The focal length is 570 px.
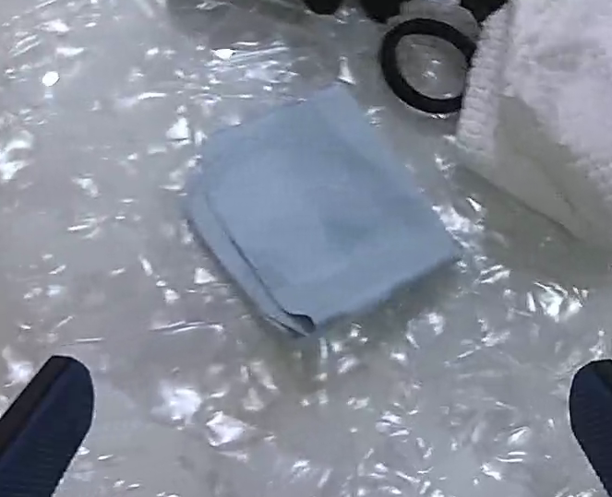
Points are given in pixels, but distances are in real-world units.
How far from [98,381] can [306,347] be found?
2.79 inches

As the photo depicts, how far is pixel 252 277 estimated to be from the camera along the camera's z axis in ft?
0.631

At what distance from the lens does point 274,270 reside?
0.192m

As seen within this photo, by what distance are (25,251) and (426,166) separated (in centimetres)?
15.4

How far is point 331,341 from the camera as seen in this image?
0.189m

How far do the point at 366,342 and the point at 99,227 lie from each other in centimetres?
10.1

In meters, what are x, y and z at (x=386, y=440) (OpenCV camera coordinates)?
(0.026, 0.065, 0.181)

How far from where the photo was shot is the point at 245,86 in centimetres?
21.5

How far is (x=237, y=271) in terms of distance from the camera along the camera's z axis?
192 mm

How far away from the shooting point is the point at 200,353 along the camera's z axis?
0.183 m

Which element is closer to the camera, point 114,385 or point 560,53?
point 114,385

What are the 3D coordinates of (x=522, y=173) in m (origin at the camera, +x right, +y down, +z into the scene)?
(0.081, -0.027, 0.200)

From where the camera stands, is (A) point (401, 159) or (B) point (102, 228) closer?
(B) point (102, 228)

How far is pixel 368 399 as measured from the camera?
18.5 centimetres

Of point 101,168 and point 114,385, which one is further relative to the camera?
point 101,168

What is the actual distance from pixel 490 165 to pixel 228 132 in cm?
10.0

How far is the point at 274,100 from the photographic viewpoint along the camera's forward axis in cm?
21.5

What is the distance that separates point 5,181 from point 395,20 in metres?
0.177

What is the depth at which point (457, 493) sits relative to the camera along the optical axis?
0.582 feet

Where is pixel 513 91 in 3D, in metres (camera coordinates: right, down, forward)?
(0.075, -0.055, 0.188)

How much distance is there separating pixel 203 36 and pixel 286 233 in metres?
0.093
